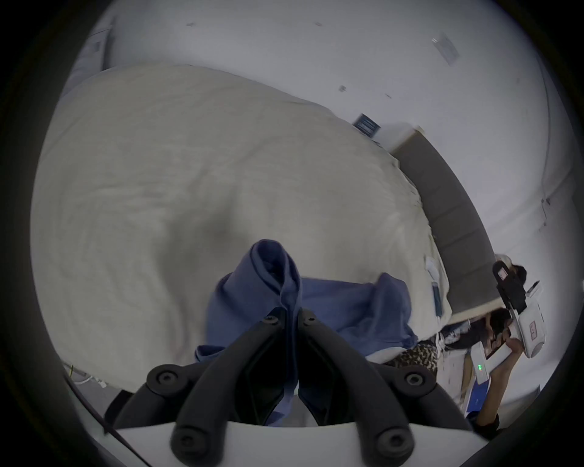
What's the range from the camera to the point at (319, 282)? Give it in mm. Tell me briefly.
Maybe 308 millimeters.
How far does the camera sit from the point at (279, 315)? Give it in mm. Tell me briefly.
About 96 millimeters from the camera.
Compare the depth of the point at (379, 96) and the point at (408, 154); which is closer to the camera? Tell me briefly.
Closer: the point at (379, 96)
Could you work out the distance between the point at (279, 315) and the point at (375, 241)? Give it in mm. Answer in a sentence.
It's about 443 millimeters.
How far from the camera would you say the point at (296, 172) is? Give it in mm. Tell me briefly.
Close to 415 millimeters.
Between the point at (379, 96) and the point at (296, 172), what's the distance? Give it in mm. Answer in a sentence.
It's about 974 millimeters.
Depth of the point at (321, 103) from the viewer? Give it in mm. Answer in a sentence.
I'd estimate 863 millimeters.
